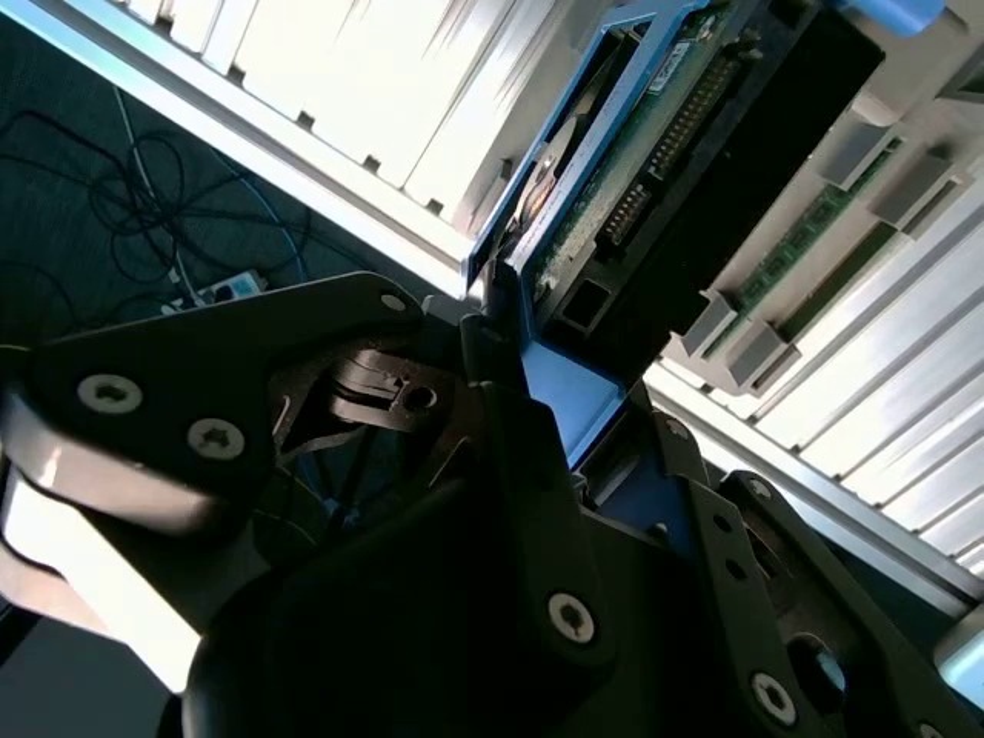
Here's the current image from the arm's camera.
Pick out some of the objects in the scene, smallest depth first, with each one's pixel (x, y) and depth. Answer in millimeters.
black cable: [117, 197]; 1177 mm
white power strip: [248, 283]; 1247 mm

